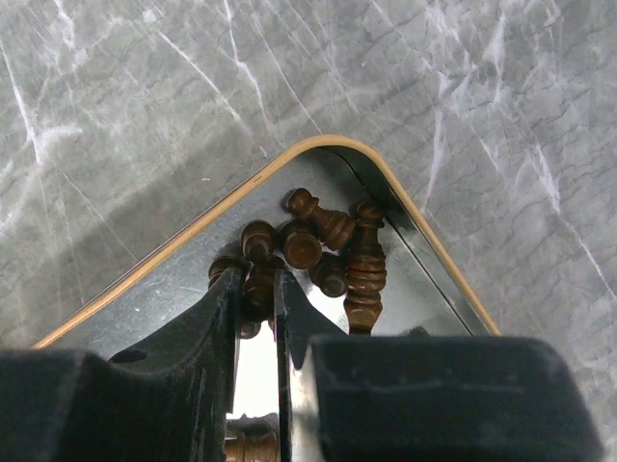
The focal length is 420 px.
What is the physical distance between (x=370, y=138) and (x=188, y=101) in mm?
79

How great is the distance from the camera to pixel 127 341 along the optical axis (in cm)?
18.2

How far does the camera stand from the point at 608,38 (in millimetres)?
187

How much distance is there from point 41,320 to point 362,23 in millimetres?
191

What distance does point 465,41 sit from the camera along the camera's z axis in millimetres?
181

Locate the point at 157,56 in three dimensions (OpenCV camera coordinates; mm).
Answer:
(-63, -73, 169)

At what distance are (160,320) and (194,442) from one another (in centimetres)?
12.7

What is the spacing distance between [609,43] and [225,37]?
0.164m

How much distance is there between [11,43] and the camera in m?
0.163

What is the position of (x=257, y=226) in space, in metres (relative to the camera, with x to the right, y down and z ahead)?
(-0.021, -0.002, 0.169)

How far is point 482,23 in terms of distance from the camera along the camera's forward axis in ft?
0.593

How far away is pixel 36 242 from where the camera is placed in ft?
0.573

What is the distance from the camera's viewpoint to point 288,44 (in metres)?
0.174

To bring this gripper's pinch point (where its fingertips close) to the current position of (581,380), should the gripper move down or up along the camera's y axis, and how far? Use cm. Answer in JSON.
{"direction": "down", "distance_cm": 5.3}

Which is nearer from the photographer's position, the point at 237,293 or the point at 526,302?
the point at 237,293

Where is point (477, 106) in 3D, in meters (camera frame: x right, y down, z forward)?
(0.072, -0.054, 0.185)

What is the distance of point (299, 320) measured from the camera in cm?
9.8

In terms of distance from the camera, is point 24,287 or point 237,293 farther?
point 24,287

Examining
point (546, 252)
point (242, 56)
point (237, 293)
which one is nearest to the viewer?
point (237, 293)

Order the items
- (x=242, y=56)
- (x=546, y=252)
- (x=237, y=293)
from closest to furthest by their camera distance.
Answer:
(x=237, y=293), (x=242, y=56), (x=546, y=252)

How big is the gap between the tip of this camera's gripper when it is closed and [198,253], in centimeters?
4.5

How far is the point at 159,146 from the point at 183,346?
0.117 m

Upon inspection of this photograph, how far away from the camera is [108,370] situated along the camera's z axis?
4.0cm

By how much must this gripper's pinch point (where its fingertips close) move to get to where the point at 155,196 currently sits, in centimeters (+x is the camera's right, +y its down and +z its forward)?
(-4.9, -3.3, 2.9)

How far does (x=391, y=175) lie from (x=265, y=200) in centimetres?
5.3

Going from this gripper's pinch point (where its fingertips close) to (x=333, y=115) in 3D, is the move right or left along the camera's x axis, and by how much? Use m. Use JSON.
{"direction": "right", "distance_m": 0.027}

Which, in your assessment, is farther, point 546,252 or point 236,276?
point 546,252
